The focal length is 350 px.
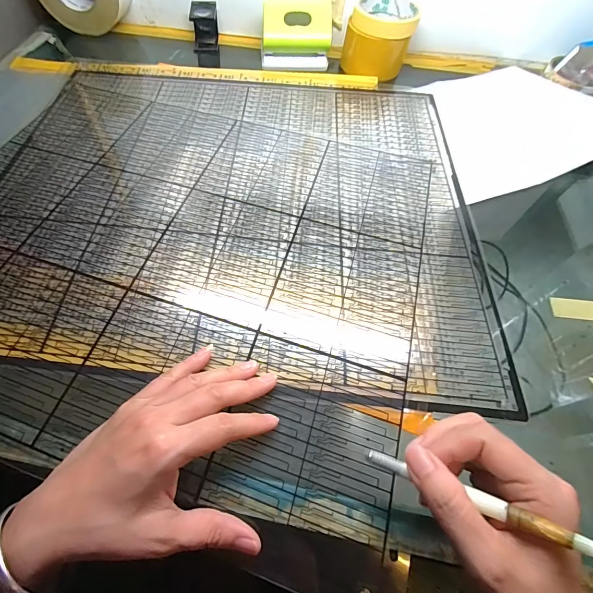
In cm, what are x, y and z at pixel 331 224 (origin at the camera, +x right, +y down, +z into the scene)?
(3.4, -7.5, 36.1)

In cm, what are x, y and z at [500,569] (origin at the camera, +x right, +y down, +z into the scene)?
(9.4, 12.8, 18.4)

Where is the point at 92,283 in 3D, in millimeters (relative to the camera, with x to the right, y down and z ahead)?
(-184, -12, 293)

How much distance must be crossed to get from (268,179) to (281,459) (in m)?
0.281

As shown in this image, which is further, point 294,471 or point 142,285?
point 142,285

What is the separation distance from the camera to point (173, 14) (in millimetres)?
538

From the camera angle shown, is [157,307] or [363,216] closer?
[157,307]

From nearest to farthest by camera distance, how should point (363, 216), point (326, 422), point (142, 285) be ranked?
point (326, 422), point (142, 285), point (363, 216)

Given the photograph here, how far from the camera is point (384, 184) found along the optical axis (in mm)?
401

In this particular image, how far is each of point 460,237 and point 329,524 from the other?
285mm

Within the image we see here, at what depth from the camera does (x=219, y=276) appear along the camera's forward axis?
1.025ft

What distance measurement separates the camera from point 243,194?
369mm

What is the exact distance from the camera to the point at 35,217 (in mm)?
323

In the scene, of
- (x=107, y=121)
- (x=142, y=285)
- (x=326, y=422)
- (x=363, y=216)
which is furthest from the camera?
(x=107, y=121)

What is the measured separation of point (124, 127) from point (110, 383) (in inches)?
13.02

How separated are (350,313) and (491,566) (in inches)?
6.89

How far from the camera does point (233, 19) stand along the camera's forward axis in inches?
21.44

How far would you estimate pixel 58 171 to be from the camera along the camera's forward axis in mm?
360

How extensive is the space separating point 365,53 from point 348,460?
1.761ft

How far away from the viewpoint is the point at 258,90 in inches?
18.75

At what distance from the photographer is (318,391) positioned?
274 millimetres

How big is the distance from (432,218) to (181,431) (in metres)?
0.317

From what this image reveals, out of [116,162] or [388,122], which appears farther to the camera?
[388,122]
